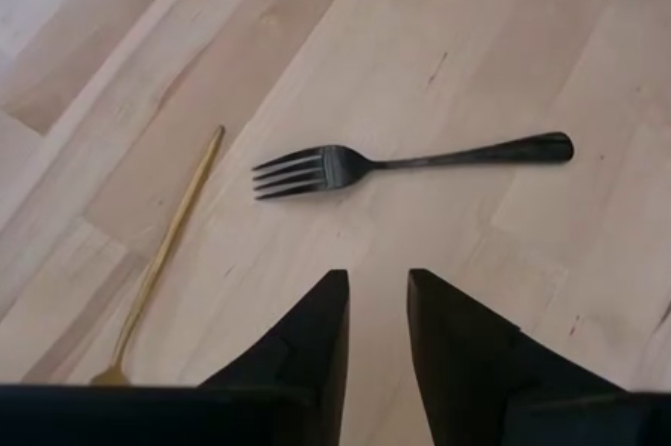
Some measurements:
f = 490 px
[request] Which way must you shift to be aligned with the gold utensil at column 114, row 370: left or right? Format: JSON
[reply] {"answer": "left"}
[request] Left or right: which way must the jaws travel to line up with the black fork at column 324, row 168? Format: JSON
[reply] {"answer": "left"}
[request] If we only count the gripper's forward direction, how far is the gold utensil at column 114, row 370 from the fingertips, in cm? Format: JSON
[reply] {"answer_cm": 10.2}
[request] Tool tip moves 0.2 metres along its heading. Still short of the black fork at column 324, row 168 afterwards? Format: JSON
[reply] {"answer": false}
